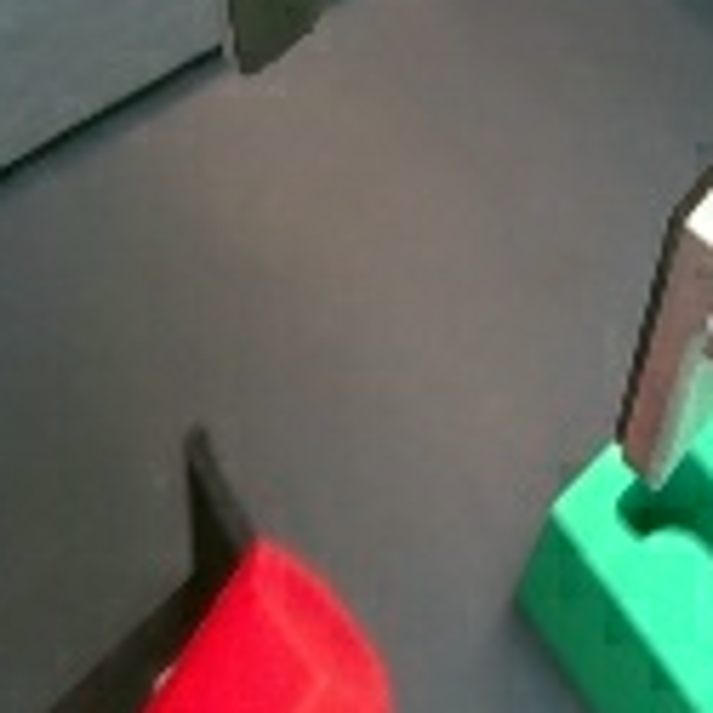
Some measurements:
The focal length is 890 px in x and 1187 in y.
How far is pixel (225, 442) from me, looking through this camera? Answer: Approx. 13.7 inches
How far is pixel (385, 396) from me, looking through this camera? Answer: Approx. 14.4 inches
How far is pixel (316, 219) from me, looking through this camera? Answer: Approx. 15.9 inches
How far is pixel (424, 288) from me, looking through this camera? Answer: Approx. 15.5 inches
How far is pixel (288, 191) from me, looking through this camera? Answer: Approx. 16.1 inches
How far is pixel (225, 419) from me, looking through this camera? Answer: Approx. 13.8 inches
